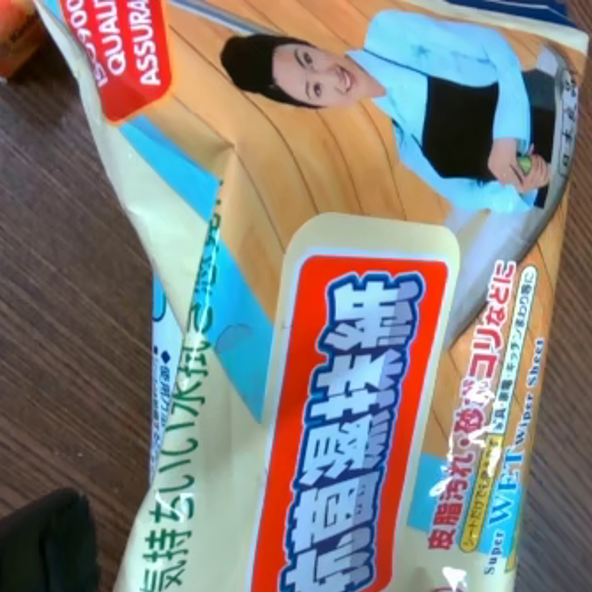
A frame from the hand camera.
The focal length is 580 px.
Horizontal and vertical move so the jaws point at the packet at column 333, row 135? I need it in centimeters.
left by 0.7cm, up by 5.7cm
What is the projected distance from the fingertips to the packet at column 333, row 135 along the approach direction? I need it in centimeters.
approx. 3.4cm
